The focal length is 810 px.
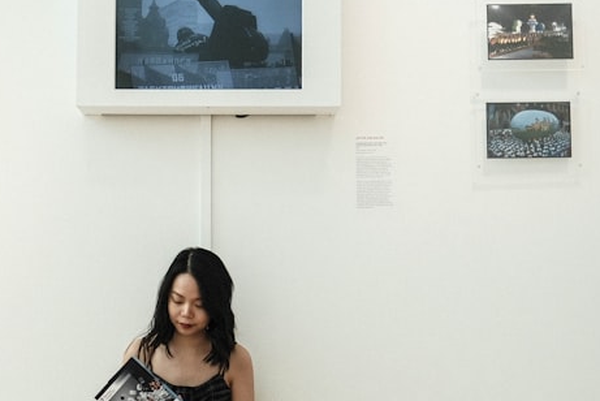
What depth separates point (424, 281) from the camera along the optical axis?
2901 mm

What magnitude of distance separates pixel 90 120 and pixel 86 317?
70cm

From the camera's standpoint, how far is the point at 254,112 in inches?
110

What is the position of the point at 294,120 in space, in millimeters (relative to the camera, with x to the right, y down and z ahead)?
(-24, -282, 2899)

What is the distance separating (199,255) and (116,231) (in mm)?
388

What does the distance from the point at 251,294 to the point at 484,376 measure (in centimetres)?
86

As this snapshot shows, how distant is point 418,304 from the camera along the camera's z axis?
9.49ft

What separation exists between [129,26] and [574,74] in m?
1.57

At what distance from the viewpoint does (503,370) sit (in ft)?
9.53

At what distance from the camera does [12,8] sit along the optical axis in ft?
9.25

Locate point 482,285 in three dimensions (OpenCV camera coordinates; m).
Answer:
(0.63, 0.30, 2.92)

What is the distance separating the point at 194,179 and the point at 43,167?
1.76 feet

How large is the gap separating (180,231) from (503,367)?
4.03ft

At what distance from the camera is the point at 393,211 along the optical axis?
2909 mm

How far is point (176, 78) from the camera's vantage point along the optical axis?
8.94 ft

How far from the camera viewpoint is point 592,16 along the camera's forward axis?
10.00 feet

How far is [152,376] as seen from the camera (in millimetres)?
2360

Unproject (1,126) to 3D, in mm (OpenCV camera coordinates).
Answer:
(-1057, -262, 2774)
